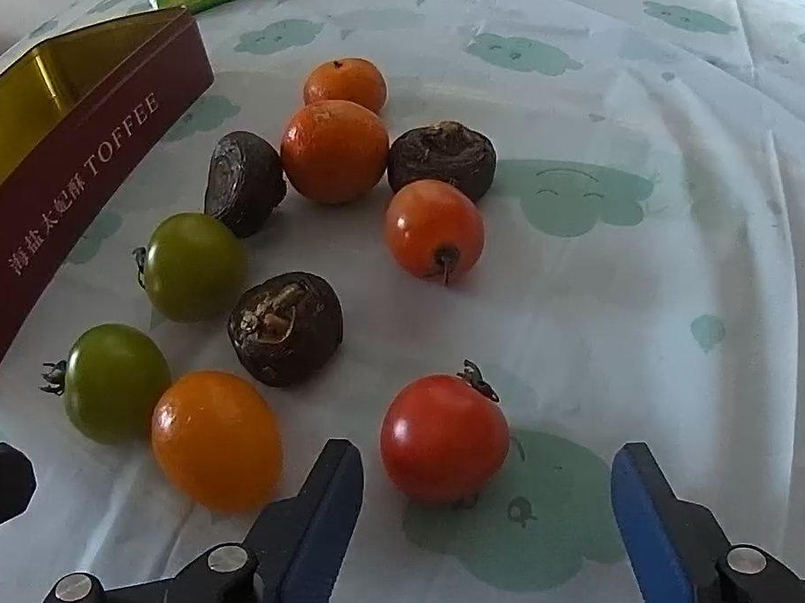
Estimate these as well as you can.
Input: Would turning the camera left swing it away from or toward the green tomato near (193, 263)?
Output: toward
Input: From the viewpoint of someone facing the lens, which side is the green tomato near (193, 263) on when compared to the red tomato near (445, 439), left or right?
Output: right
Input: If the image is given a quarter turn clockwise, would the dark fruit near (286, 322) end up below or above the red tomato near (445, 439)?
Output: above
